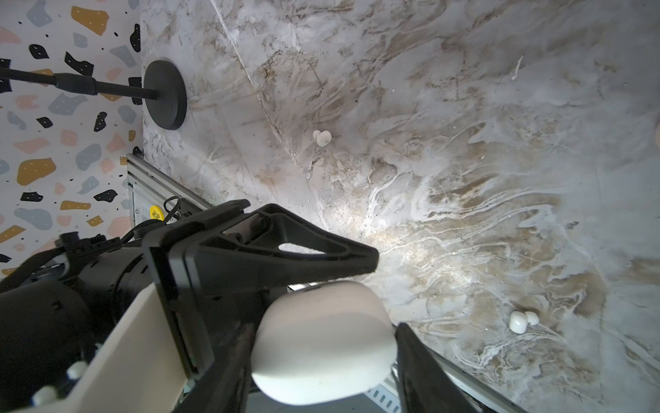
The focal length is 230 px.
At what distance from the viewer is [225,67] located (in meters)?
0.37

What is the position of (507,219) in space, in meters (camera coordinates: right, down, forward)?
(0.188, 0.014, 0.237)

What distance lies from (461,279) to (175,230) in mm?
291

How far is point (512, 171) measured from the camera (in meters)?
0.23

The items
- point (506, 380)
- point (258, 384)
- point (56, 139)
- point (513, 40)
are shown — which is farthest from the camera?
point (56, 139)

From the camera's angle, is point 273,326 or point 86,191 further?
point 86,191

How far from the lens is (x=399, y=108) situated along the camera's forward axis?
0.26m

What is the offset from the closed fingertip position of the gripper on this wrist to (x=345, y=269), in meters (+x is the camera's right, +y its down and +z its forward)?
(0.010, -0.023, 0.009)

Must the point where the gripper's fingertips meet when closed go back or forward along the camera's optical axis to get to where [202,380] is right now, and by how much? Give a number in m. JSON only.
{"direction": "back", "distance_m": 0.029}

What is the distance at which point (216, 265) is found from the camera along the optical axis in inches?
3.91

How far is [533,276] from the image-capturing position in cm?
23.8

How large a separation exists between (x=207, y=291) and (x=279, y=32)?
0.33m

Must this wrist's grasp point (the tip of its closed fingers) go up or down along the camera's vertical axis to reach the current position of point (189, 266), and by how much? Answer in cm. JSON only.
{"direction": "up", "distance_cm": 2.5}

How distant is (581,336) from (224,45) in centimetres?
56.0

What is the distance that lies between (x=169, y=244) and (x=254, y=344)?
59 millimetres

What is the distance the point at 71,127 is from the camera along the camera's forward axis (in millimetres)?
473

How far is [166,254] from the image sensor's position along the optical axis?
0.349 feet

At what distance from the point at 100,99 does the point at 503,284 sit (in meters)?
0.78

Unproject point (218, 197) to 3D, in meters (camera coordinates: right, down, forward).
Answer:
(-0.206, -0.012, 0.444)

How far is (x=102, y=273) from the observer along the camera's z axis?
158mm

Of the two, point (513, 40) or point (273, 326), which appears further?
point (513, 40)

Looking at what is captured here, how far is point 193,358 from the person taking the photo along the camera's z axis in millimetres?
113

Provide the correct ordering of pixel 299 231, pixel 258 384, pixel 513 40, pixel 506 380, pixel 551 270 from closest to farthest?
pixel 258 384 → pixel 299 231 → pixel 513 40 → pixel 551 270 → pixel 506 380

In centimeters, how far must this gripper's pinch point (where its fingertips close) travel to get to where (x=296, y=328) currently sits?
1.2

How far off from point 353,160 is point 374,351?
0.24m

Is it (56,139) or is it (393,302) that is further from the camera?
(56,139)

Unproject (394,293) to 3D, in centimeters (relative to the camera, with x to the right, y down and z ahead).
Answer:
(9.4, 11.3, 31.4)
